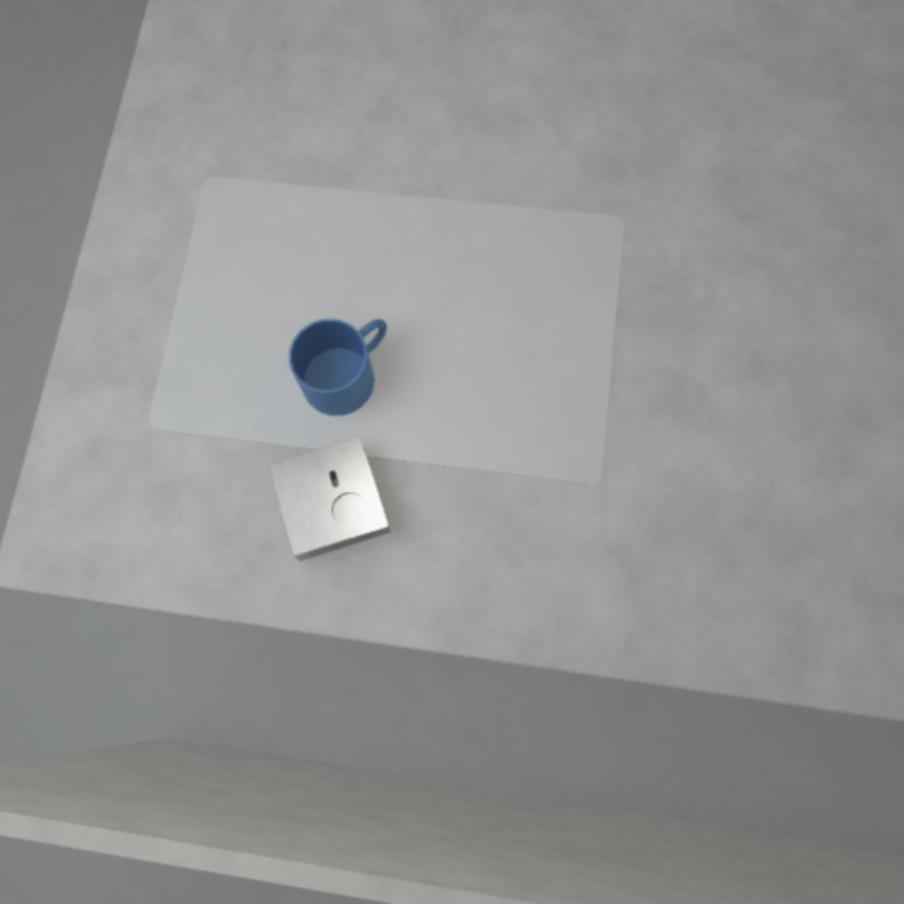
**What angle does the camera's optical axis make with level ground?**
about 75 deg

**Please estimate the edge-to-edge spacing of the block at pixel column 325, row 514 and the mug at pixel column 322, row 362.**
about 4.2 cm

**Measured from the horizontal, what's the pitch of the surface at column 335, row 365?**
about 0 deg

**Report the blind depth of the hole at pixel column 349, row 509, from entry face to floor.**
about 1.2 cm

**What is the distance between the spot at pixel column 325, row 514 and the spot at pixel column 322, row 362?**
about 19.6 cm

